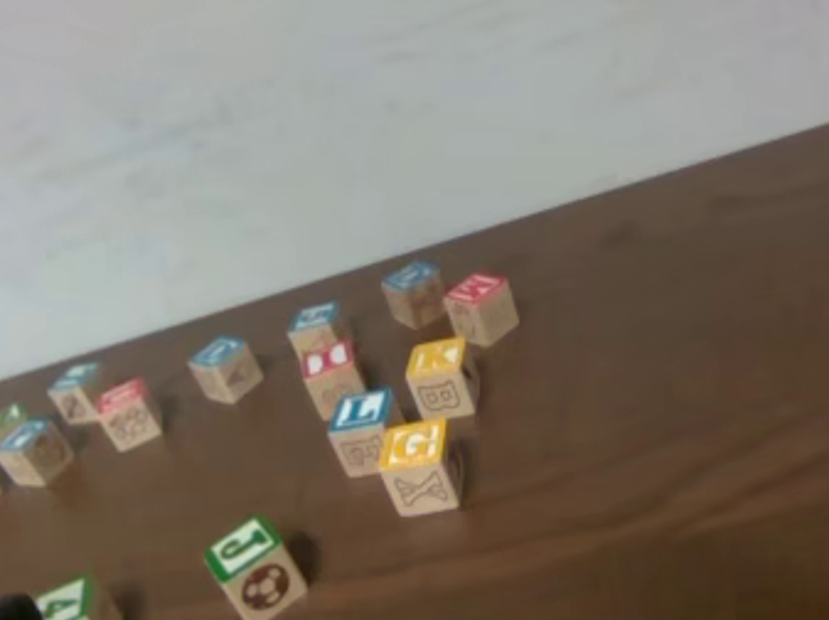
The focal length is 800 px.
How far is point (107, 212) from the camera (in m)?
0.60
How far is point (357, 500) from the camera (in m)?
0.39
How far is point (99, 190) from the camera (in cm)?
59.1
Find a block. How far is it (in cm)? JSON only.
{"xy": [252, 564], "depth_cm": 32.8}
